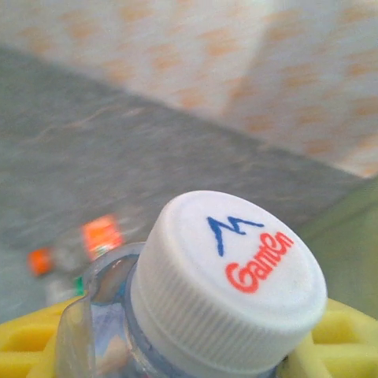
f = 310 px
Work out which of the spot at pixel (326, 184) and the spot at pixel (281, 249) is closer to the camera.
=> The spot at pixel (281, 249) is closer.
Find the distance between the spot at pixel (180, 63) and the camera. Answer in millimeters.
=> The spot at pixel (180, 63) sits about 523 millimeters away.
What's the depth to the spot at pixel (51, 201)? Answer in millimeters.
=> I'd estimate 442 millimeters.
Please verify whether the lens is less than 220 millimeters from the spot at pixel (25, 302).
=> Nope
